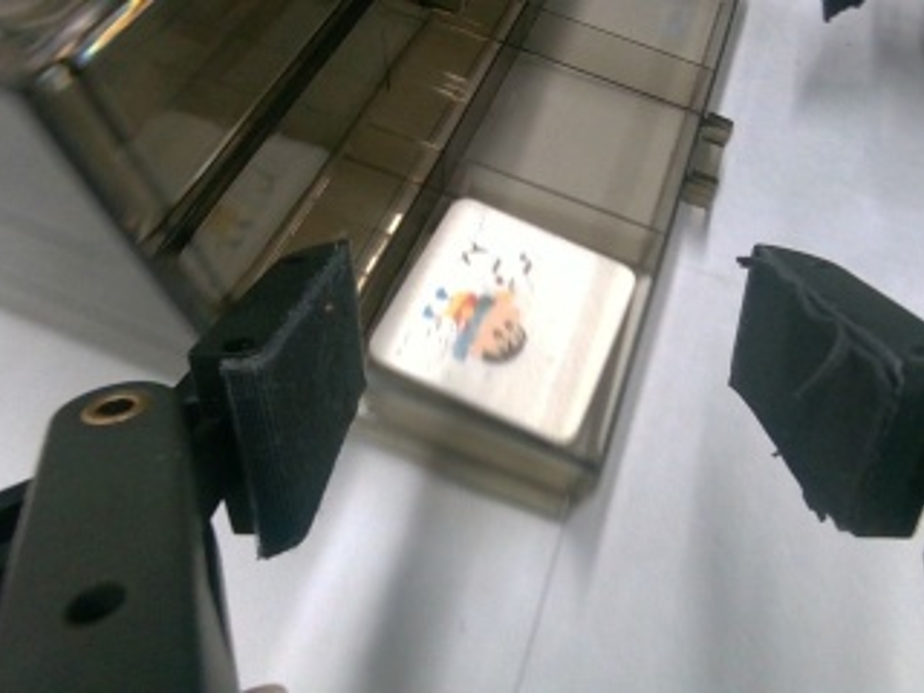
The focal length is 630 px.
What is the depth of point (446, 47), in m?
0.223
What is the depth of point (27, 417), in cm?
15.4
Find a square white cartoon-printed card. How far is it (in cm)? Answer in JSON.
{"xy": [498, 330], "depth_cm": 17.0}
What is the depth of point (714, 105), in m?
0.225
